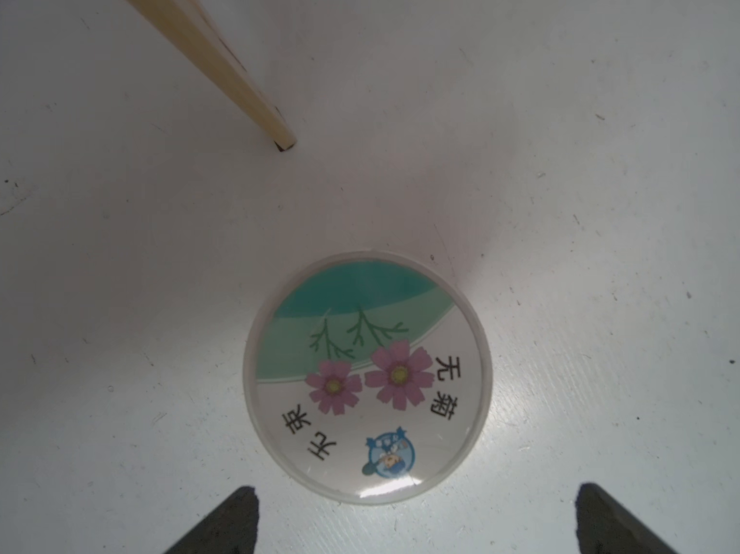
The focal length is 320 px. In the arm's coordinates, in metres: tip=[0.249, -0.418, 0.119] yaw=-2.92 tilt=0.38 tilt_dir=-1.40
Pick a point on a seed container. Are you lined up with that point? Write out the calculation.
Seed container: pixel (369, 380)
Where the gripper would land: (402, 474)
Gap right in the image ≈ -0.011 m
Gap up in the image ≈ 0.028 m
Image right, in the arm's axes = (cos(yaw), sin(yaw)) = (cos(-2.92), sin(-2.92)) = (-0.976, -0.220)
Image up, in the arm's axes = (-sin(yaw), cos(yaw)) = (0.220, -0.976)
Move = gap right × image right + gap up × image up = -0.011 × (-0.976, -0.220) + 0.028 × (0.220, -0.976) = (0.017, -0.025) m
New position = tip + move = (0.249, -0.418) + (0.017, -0.025) = (0.266, -0.443) m
Length of the move = √(0.017² + (-0.025)²) = 0.030 m
Lined up (within 0.02 m)? 0.030 ≥ 0.02, so no
